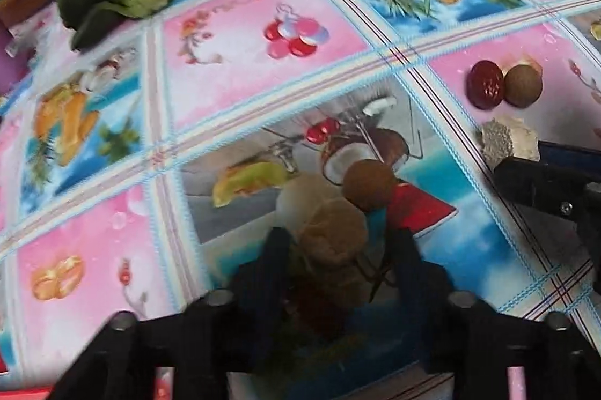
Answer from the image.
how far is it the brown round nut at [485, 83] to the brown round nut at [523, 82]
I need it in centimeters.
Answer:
2.2 cm
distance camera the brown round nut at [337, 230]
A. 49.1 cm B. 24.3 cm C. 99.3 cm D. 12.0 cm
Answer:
D. 12.0 cm
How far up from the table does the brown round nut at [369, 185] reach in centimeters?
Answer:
1.9 cm
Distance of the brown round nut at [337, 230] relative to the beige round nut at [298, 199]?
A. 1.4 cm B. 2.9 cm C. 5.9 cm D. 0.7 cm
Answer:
B. 2.9 cm
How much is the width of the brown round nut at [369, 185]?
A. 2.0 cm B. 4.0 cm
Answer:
A. 2.0 cm
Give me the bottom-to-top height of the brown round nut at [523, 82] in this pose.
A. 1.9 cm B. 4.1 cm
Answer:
A. 1.9 cm
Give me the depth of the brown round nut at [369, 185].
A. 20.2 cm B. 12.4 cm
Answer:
B. 12.4 cm
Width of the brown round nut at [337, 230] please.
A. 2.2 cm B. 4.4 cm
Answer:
A. 2.2 cm
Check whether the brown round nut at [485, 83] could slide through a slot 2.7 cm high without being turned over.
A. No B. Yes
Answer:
B. Yes
